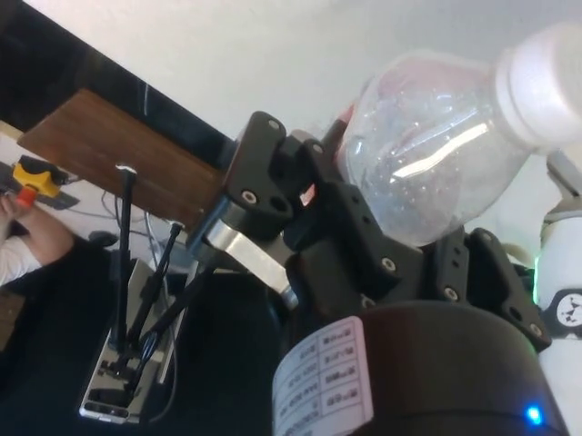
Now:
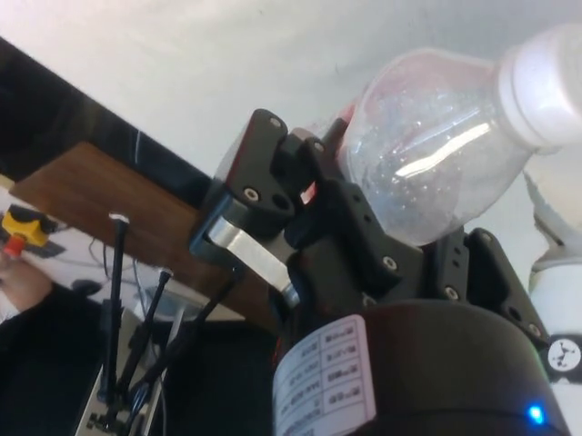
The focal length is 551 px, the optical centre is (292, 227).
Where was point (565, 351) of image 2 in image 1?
[575, 305]
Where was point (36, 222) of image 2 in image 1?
[47, 173]
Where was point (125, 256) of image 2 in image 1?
[135, 208]
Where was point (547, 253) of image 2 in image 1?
[561, 204]
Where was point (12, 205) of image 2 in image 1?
[22, 156]
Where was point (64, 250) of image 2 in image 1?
[77, 201]
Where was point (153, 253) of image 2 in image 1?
[164, 205]
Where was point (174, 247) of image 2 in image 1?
[183, 199]
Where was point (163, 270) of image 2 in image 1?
[174, 222]
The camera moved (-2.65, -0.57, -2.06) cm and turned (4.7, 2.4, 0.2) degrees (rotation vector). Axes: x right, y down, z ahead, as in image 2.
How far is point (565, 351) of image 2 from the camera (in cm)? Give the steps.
In image 1: (575, 305)
Lens distortion: small
Corrected for the turn = (575, 305) rotated by (-4.7, -2.4, -0.2) degrees = (551, 349)
Parallax in x = 551 - 565 = -14 px
Pixels from centre = 551 - 292 = 259 px
Depth = (focal length × move right - pixels from centre × move ahead) / parallax = (551 × (-2.65) - 259 × (-2.06)) / (-14) = (-1460.15 - (-533.54)) / (-14) = -926.61 / (-14) = 66.2 cm
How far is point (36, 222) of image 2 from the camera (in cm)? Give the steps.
In image 1: (47, 173)
Lens distortion: small
Corrected for the turn = (47, 173) rotated by (-4.7, -2.4, -0.2) degrees = (20, 219)
Parallax in x = 20 - 36 = -16 px
Pixels from centre = 20 - 292 = -272 px
Depth = (focal length × move right - pixels from centre × move ahead) / parallax = (551 × (-2.65) - (-272) × (-2.06)) / (-16) = (-1460.15 - 560.32) / (-16) = -2020.47 / (-16) = 126.3 cm
